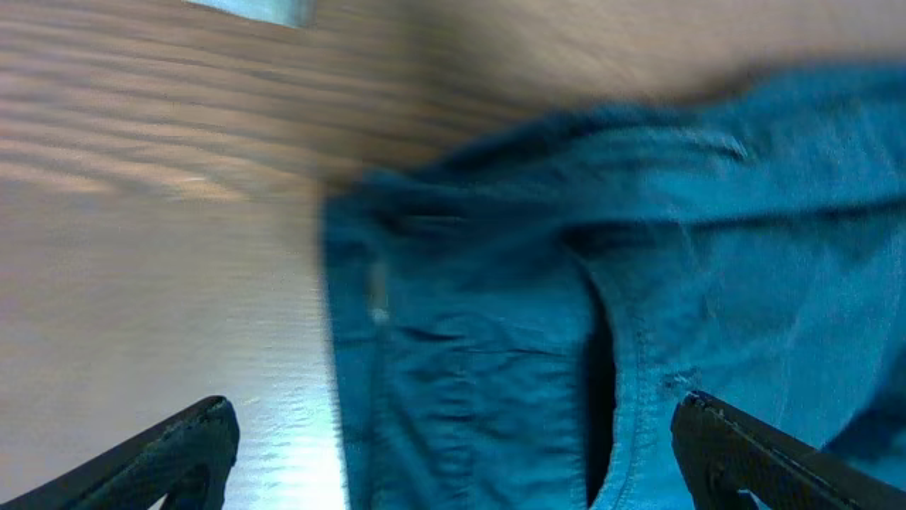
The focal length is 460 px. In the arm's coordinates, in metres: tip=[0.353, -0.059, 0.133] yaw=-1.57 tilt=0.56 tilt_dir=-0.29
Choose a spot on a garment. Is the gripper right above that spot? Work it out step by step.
Garment: at (643, 254)
Where the gripper would land: (404, 343)
Error right in the image ≈ 0.134 m
Error up in the image ≈ 0.049 m
Image right, in the arm's axes = (cos(yaw), sin(yaw)) = (cos(-1.57), sin(-1.57)) = (0.001, -1.000)
Image up, in the arm's axes = (-sin(yaw), cos(yaw)) = (1.000, 0.001)
Move = error right · image right + error up · image up = 0.134 · (0.001, -1.000) + 0.049 · (1.000, 0.001) = (0.049, -0.134) m
Target = tip + move = (0.353, -0.059) + (0.049, -0.134) = (0.402, -0.193) m
Length of the move = √(0.049² + (-0.134)²) = 0.143 m
Lined up (within 0.02 m)? 0.143 ≥ 0.02, so no
